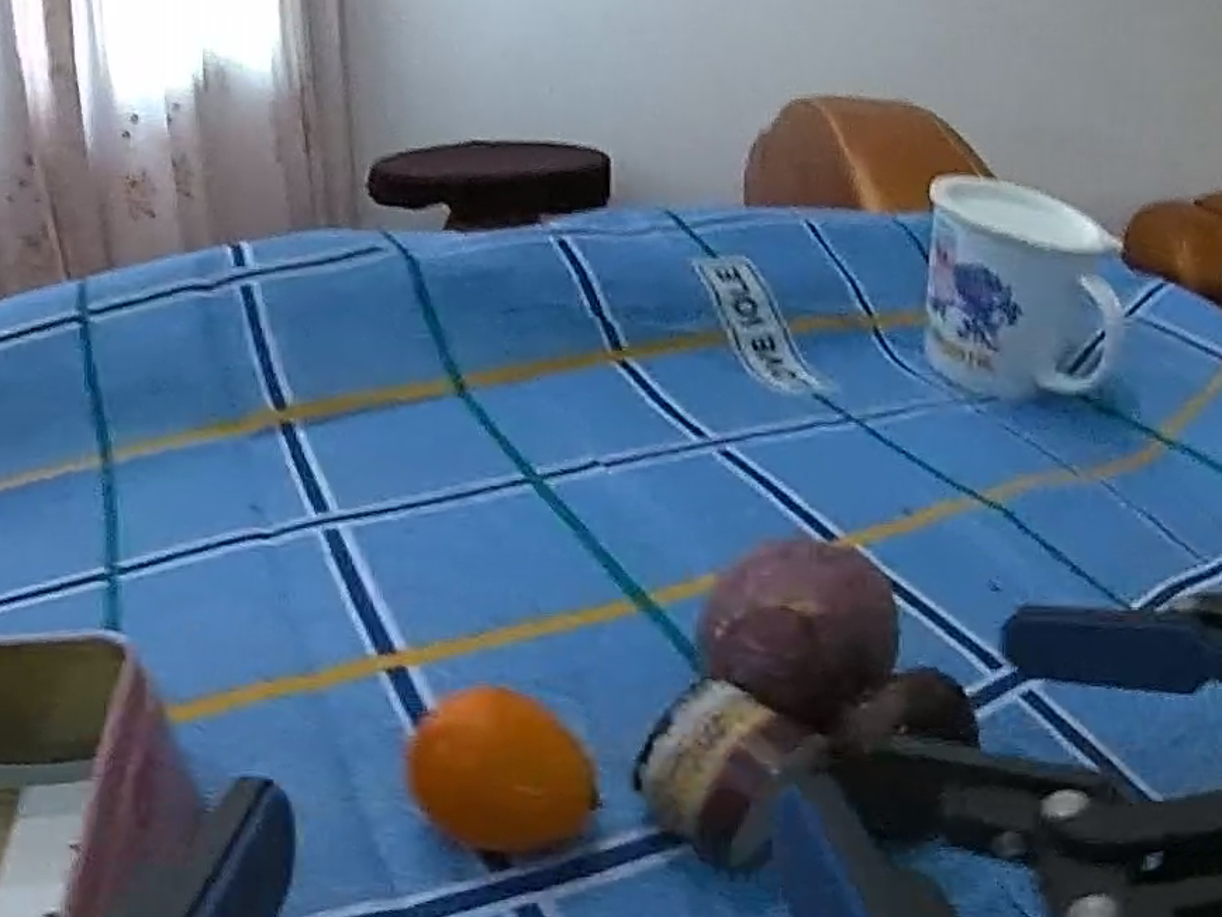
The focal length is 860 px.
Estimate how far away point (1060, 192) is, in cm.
205.9
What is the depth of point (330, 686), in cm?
22.7
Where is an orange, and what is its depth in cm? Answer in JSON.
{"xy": [496, 766], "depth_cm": 17.3}
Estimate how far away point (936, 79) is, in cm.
196.7
